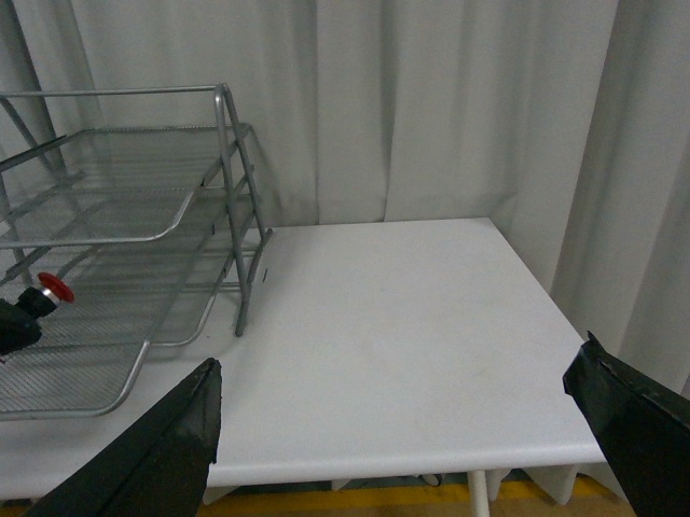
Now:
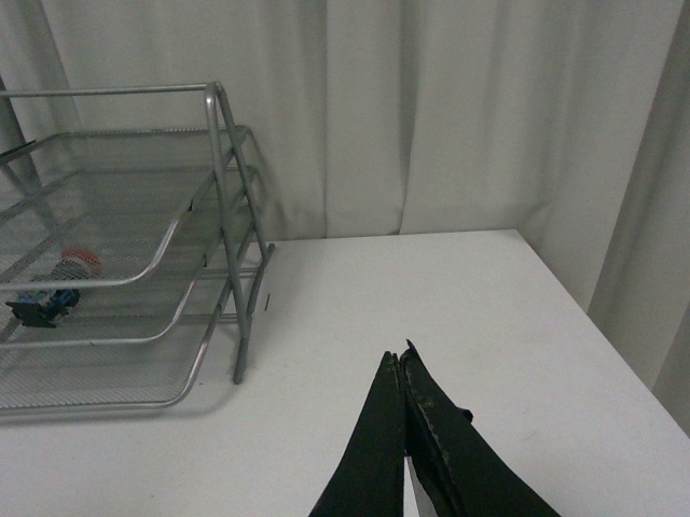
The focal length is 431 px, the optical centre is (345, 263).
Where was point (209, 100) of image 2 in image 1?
[218, 99]
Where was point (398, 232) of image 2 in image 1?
[382, 219]
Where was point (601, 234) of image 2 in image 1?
[558, 219]
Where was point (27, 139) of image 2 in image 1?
[58, 134]
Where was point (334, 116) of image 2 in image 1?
[324, 115]
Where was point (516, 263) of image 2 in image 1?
[485, 244]
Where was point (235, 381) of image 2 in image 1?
[237, 334]
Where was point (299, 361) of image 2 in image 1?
[291, 320]
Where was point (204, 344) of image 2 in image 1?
[212, 297]
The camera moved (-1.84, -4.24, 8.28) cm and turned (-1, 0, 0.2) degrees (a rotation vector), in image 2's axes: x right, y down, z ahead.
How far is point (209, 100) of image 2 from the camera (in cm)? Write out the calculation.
In image 1: (218, 99)
Lens distortion: small
Corrected for the turn = (218, 99) rotated by (1, 0, -0.2) degrees = (217, 91)
Shift in y = 91 - 100 = -9 px, too small to triangulate
Depth ≈ 38.4 cm
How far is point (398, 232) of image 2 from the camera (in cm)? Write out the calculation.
In image 1: (382, 219)
Lens distortion: small
Corrected for the turn = (382, 219) rotated by (1, 0, -0.2) degrees = (382, 211)
Shift in y = 211 - 232 = -21 px
Pixels from centre = 211 - 263 = -52 px
Depth = (focal length × move down - pixels from centre × move ahead) / shift = (431 × (-4.24) - (-52) × 8.28) / (-21) = (-1827.44 - (-430.56)) / (-21) = -1396.88 / (-21) = 66.5 cm
